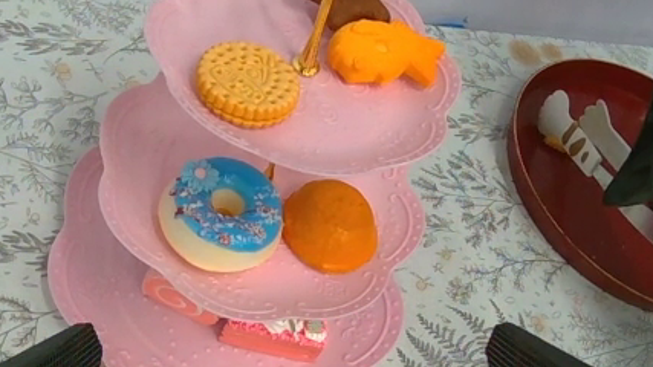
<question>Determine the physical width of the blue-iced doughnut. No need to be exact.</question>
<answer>3 inches.</answer>
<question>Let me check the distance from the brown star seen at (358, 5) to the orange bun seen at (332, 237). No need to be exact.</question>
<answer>5 inches.</answer>
